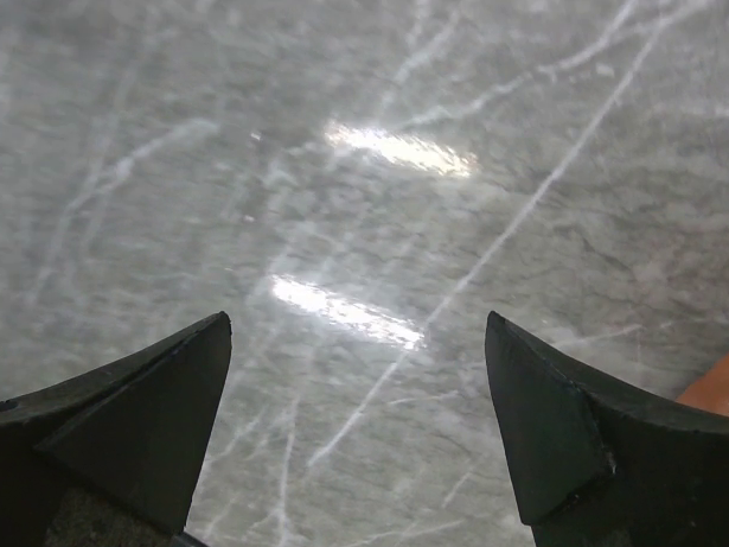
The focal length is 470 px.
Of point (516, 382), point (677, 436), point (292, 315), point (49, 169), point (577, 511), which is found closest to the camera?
point (677, 436)

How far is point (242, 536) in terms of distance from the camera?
349 mm

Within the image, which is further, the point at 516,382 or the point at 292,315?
the point at 292,315

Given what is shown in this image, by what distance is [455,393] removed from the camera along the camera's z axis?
27.9 centimetres

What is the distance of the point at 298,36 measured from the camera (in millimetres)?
297

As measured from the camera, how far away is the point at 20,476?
0.205ft

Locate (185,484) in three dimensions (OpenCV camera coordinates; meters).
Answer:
(-0.044, 0.052, 0.115)

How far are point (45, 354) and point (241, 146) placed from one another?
0.881 feet

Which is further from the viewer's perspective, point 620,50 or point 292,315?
point 292,315

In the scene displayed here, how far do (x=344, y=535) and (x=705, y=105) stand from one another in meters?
0.330

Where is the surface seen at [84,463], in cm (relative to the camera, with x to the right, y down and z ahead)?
(-4.5, 3.1, 7.6)

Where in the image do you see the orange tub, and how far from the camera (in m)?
[724,383], 0.193 m

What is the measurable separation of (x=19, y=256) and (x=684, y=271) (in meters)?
0.502

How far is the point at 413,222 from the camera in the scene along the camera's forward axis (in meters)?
0.280

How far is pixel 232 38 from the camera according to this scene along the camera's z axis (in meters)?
0.315

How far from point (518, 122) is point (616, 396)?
0.206 metres

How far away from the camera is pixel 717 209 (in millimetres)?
223

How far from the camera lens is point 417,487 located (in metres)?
0.294
